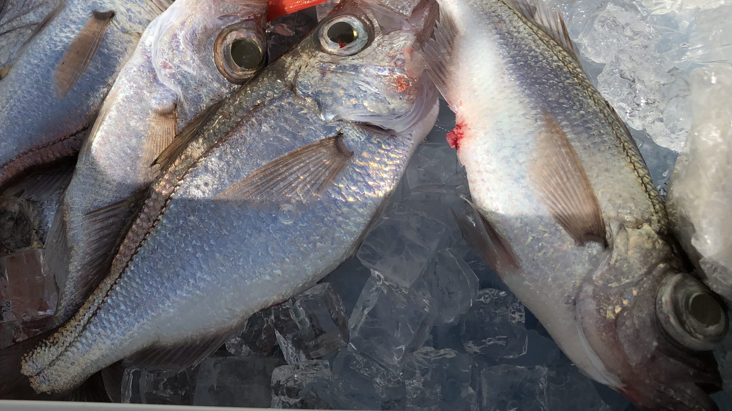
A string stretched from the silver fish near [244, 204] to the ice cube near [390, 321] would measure 3.4 inches.
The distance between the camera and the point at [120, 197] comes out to 12.3 inches.
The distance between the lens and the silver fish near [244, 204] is 11.4 inches.
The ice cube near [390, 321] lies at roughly 12.3 inches from the camera.
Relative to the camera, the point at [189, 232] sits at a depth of 11.4 inches.
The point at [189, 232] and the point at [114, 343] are 2.1 inches apart.
